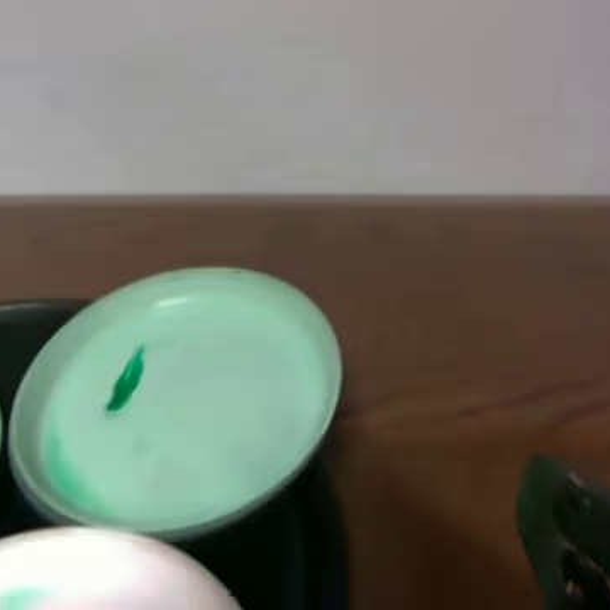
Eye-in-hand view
Does the end effector need a leftward or rightward shift to align with the back plate near x=182, y=399? Left
Determine if the end effector, advanced 4 inches along its pointing direction, would still be short of the back plate near x=182, y=399. Yes
